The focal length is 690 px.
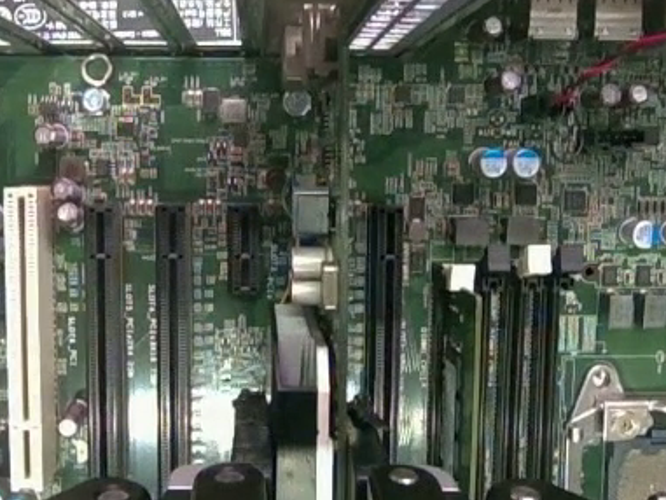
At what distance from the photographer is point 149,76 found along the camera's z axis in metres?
0.19

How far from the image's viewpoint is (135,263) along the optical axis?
0.20m

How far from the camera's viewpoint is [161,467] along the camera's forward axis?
206 mm

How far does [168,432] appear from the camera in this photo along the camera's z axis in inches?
8.08

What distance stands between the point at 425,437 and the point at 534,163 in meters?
0.09

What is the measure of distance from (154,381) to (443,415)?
87 mm

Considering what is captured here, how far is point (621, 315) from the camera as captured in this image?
0.21 meters

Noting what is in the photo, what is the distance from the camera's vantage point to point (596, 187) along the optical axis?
21.0 cm

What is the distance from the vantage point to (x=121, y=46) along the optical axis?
184 millimetres

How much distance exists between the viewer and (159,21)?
0.15 m

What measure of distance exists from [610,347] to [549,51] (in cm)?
9.0

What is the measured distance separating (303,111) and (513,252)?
72 mm

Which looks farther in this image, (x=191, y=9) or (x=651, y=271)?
(x=651, y=271)

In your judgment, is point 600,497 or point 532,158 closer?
point 532,158

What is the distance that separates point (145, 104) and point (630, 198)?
0.15 metres

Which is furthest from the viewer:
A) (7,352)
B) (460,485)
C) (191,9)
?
(460,485)

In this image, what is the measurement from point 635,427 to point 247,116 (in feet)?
0.48

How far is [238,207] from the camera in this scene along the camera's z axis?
7.78 inches

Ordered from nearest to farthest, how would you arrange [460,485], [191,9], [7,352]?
[191,9] < [7,352] < [460,485]

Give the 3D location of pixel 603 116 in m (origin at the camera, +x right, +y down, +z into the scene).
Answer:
(0.079, -0.039, 0.207)

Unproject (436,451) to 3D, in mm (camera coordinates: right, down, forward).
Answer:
(30, 60, 214)

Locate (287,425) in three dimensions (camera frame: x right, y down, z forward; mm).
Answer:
(-9, 35, 139)

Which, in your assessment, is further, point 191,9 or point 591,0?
point 591,0
